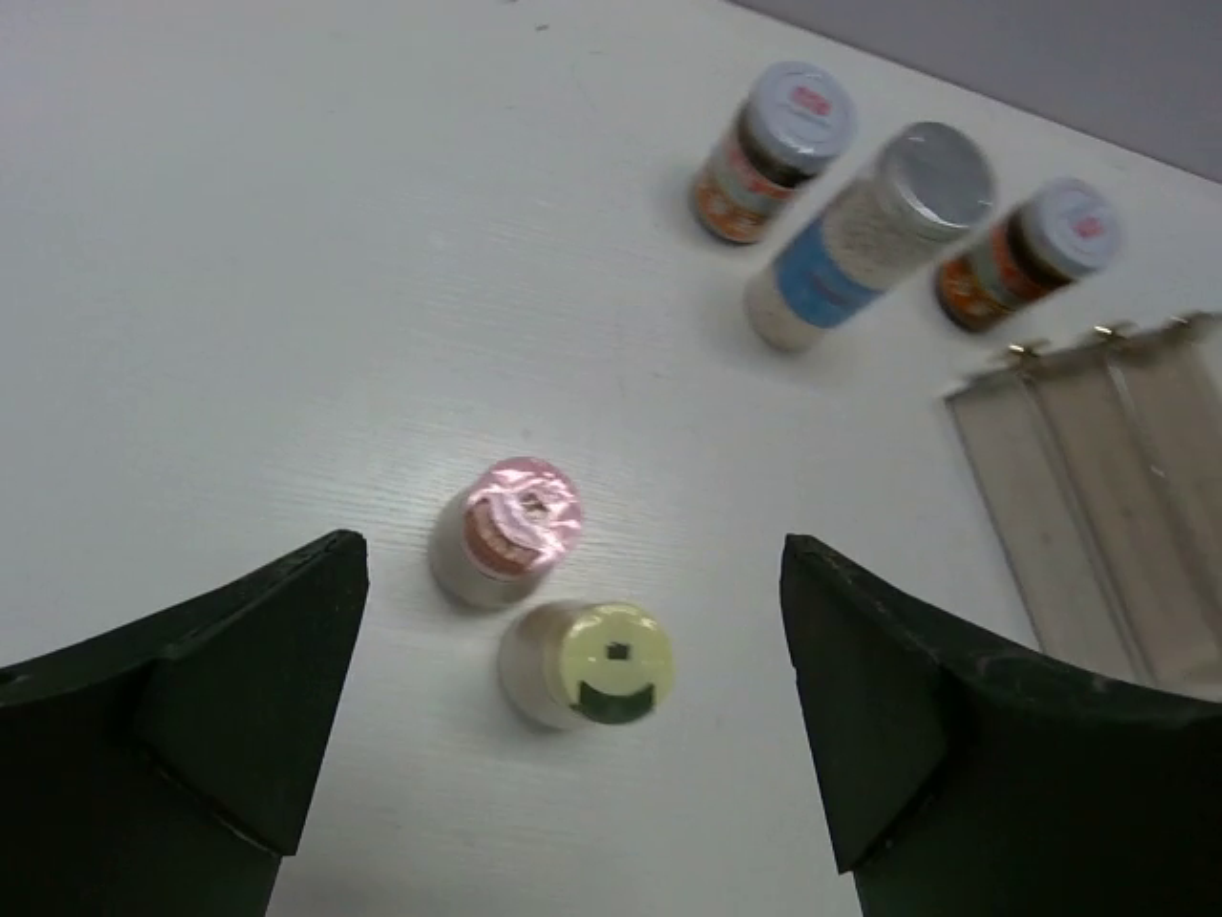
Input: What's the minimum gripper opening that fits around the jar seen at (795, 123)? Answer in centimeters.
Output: 5.2 cm wide.
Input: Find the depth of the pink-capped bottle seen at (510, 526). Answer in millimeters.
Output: Depth: 294 mm.
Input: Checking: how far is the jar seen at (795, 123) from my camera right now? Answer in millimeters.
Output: The camera is 403 mm from the jar seen at (795, 123).
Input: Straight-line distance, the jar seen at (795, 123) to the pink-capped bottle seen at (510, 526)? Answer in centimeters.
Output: Best guess: 27.4 cm.
